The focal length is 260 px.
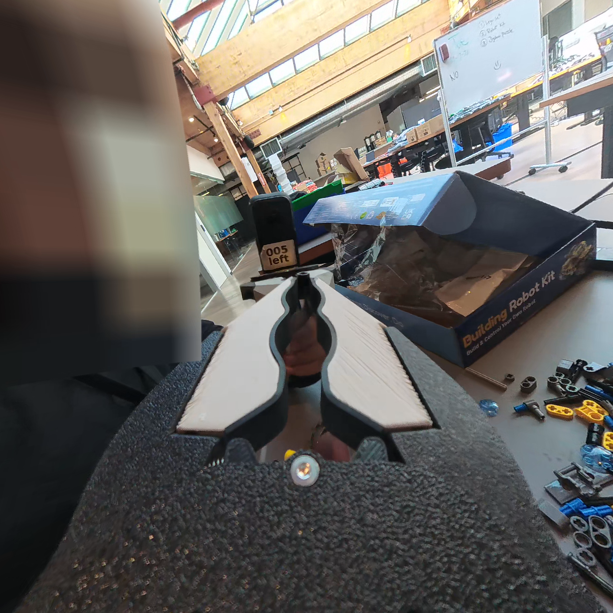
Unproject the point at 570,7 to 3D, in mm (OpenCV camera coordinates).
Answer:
(3922, -4444, 3823)

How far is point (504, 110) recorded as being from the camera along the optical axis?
409.9 cm

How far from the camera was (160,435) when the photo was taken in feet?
0.201

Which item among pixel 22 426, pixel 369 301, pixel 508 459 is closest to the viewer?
pixel 508 459

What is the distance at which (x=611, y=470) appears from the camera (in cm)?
16.3

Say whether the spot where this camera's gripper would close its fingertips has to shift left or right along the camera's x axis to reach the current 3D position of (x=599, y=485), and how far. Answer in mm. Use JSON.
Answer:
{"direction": "right", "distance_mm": 184}

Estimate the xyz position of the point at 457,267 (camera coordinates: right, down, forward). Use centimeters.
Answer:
(19.1, -4.9, 32.4)

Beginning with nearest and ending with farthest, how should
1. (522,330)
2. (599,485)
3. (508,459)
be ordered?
(508,459), (599,485), (522,330)

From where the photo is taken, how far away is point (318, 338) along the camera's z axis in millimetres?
113

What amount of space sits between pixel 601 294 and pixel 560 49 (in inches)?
233.17

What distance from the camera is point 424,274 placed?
0.347 metres

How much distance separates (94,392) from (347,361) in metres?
0.323

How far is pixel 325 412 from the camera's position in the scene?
75 mm

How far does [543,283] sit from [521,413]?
0.156 meters

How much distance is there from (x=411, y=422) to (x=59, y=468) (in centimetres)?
30.5

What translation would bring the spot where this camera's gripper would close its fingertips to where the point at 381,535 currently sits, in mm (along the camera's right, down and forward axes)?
(13, 53, -109)

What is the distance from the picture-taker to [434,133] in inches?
105.79

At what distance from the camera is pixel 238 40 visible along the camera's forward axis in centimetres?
401.7

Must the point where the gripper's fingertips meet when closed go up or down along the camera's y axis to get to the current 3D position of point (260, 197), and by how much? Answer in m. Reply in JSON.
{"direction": "up", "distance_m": 0.096}

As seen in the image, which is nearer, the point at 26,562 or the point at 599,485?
the point at 599,485

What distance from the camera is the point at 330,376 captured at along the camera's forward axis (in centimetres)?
7.8

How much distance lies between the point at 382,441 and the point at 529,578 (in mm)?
29

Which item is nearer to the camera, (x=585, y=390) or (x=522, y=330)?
(x=585, y=390)

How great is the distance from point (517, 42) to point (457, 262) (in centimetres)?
333.1

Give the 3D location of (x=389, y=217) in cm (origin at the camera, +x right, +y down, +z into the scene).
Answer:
(8.5, -9.1, 26.4)

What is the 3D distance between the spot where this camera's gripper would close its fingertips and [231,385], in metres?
0.089

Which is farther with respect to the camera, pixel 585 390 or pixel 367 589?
pixel 585 390
